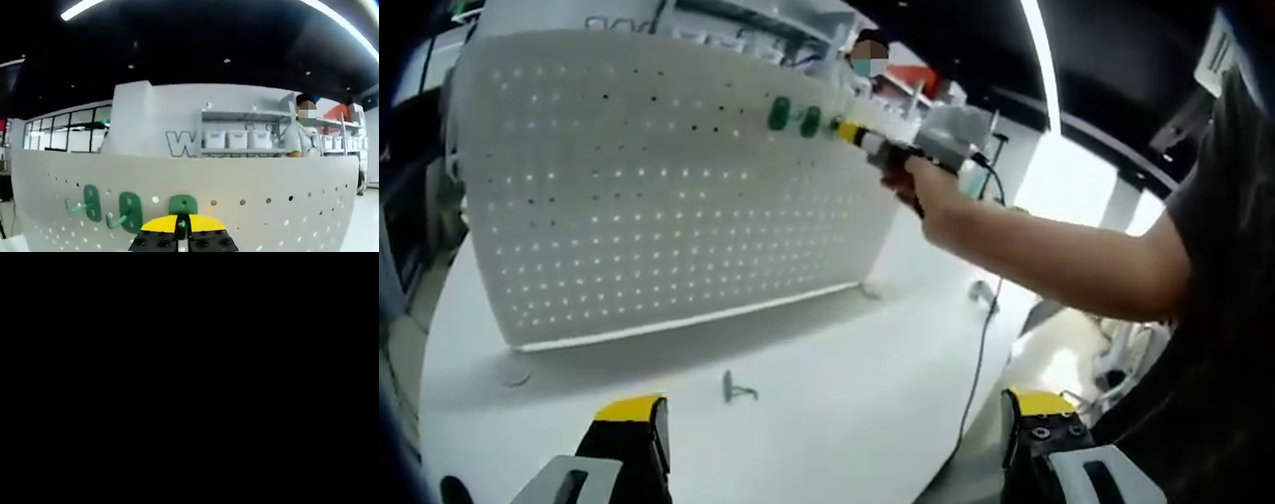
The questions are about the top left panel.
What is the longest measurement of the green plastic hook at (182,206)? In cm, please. Roughly 2.5 centimeters.
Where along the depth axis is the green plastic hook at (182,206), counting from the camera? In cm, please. Roughly 12.3 centimeters.
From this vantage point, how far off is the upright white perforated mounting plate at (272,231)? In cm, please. Roughly 10.9 centimeters.
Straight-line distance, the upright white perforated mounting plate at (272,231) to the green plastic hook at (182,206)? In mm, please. Roughly 94 millimeters.
